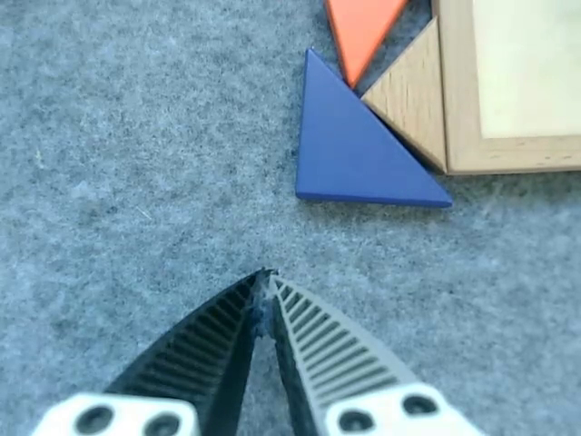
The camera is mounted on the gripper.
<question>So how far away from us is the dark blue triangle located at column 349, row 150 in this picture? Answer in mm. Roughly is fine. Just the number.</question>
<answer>119</answer>
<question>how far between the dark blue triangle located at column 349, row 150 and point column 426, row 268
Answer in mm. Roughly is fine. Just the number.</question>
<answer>43</answer>
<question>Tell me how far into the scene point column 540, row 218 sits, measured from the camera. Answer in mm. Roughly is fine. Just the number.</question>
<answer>124</answer>
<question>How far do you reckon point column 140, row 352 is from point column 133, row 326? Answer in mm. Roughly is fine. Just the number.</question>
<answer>9</answer>
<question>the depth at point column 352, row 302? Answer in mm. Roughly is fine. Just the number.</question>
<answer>128</answer>
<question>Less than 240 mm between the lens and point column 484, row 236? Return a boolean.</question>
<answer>true</answer>
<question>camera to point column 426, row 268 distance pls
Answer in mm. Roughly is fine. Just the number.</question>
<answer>126</answer>
